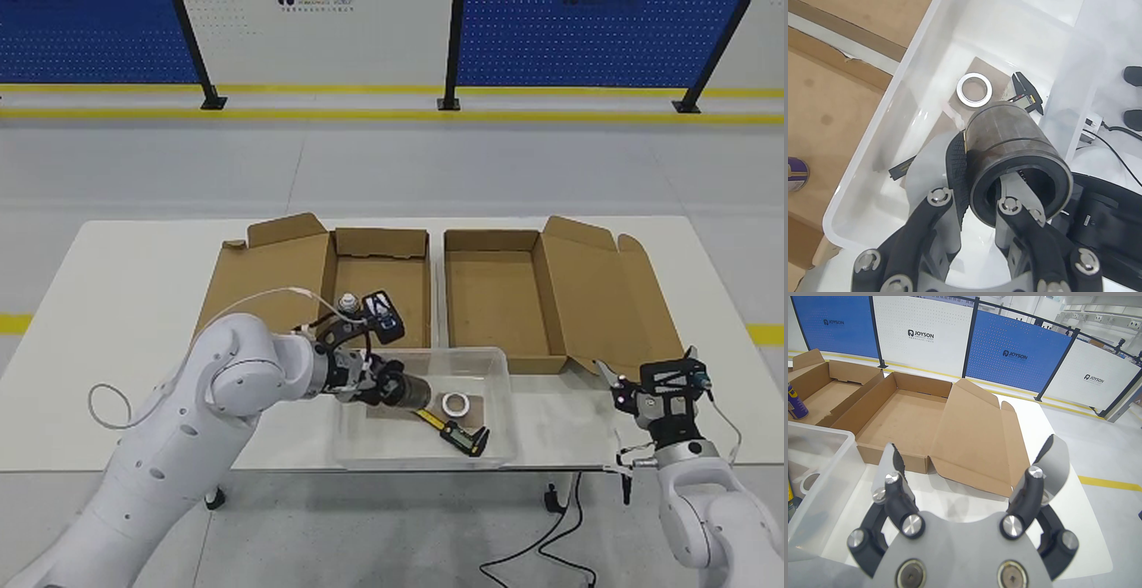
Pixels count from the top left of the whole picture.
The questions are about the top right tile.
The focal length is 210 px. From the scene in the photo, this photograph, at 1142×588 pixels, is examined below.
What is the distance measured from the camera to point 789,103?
0.927 ft

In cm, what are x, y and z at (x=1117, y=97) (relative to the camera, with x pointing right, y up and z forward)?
(83.9, 26.8, 111.7)

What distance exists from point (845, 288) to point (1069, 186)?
30.4cm

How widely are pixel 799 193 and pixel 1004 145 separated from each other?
0.289 meters

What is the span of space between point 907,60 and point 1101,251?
2.902 feet

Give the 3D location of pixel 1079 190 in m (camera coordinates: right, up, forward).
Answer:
(0.432, -0.166, 0.775)

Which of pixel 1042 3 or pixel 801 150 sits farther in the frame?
pixel 1042 3

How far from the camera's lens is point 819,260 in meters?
0.206

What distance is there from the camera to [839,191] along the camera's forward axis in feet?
0.619

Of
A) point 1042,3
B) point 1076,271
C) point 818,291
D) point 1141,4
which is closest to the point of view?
point 1076,271

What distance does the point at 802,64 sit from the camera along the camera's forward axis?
290 mm

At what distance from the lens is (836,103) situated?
0.289m

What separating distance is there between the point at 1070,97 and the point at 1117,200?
28.21 inches

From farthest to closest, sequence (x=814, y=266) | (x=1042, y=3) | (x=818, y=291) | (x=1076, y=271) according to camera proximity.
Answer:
(x=1042, y=3) > (x=818, y=291) > (x=814, y=266) > (x=1076, y=271)

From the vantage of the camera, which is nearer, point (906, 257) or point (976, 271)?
point (906, 257)

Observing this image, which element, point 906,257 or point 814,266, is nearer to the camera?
point 906,257

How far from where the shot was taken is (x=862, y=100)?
29.2 cm

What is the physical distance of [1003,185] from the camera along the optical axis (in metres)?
0.108

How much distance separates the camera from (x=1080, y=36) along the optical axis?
0.753 ft

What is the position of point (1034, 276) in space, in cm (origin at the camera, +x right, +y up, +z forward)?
(2.2, -4.1, 6.4)

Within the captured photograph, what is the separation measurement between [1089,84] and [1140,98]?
4.073ft

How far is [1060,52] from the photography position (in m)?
0.270

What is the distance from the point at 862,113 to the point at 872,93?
0.030m
